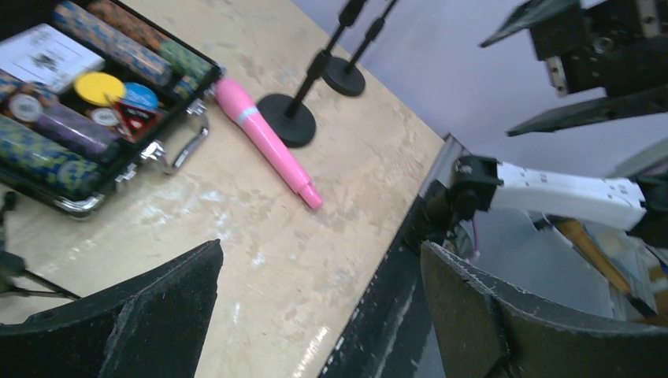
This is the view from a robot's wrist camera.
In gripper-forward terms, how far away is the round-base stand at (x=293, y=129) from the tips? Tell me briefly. The round-base stand at (x=293, y=129): 14.3 in.
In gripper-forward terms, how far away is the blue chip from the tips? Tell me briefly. The blue chip: 11.9 in.
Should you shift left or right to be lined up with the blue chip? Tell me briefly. Left, I think.
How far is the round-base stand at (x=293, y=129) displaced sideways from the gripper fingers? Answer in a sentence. It's 2.6 in to the left.
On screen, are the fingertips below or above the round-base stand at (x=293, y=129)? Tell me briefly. In the frame, the fingertips are below the round-base stand at (x=293, y=129).
